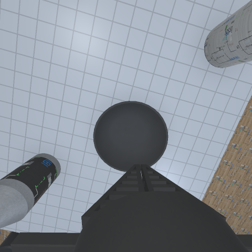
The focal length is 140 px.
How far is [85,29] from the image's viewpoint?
0.219 m

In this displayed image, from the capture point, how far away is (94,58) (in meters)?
0.229

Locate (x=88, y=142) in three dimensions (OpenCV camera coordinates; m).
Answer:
(-0.072, 0.032, 0.264)

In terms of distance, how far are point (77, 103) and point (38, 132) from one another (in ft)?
0.310

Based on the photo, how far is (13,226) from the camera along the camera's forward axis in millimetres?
312

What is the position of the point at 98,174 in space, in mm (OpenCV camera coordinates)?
(-55, 100, 280)

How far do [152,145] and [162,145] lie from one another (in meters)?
0.020

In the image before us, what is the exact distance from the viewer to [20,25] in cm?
21.8

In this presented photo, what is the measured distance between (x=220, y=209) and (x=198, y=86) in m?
1.483

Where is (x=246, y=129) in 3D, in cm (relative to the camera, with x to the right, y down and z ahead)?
(93.7, 2.7, 105.8)

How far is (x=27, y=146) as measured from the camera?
0.874 ft

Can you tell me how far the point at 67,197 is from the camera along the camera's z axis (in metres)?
0.293

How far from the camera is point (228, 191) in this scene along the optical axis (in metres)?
1.191

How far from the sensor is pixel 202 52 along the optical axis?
0.740ft

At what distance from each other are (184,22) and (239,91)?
0.150m

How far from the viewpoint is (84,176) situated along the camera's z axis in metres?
0.281

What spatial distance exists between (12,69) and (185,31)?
29.3 centimetres

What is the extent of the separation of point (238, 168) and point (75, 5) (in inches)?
58.06
